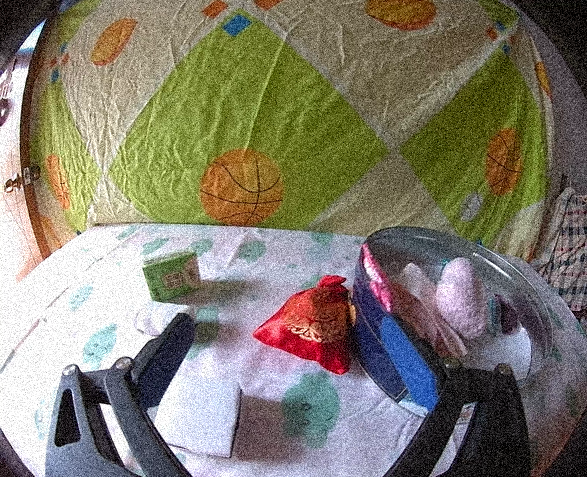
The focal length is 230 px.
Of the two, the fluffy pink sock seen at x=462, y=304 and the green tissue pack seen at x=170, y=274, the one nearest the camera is the fluffy pink sock.
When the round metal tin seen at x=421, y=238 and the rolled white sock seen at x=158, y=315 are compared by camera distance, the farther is the round metal tin.
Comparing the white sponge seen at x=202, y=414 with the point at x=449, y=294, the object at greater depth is the point at x=449, y=294.
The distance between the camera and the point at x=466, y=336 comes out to 14.9 cm.
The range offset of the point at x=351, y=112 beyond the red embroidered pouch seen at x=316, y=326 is 10.9 cm.
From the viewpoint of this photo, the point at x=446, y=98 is 24.2 cm away.
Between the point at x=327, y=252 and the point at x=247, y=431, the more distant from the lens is the point at x=327, y=252.
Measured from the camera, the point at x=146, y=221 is 42.5 cm away.
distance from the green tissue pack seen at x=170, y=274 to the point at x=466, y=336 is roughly 31.6 cm
